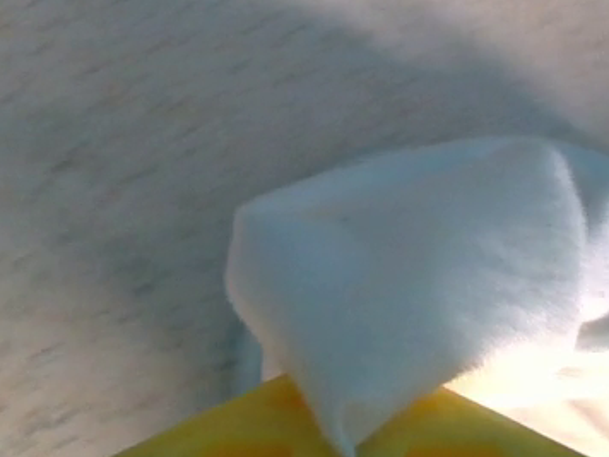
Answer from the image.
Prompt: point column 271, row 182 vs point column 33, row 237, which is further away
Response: point column 271, row 182

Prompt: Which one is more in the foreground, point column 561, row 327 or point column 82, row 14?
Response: point column 561, row 327

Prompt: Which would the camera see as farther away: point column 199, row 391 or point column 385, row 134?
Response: point column 385, row 134

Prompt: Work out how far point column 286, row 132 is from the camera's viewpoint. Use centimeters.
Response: 21.0 cm

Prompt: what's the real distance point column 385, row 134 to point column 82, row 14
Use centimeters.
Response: 10.7 cm

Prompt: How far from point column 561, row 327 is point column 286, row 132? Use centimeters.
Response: 13.2 cm

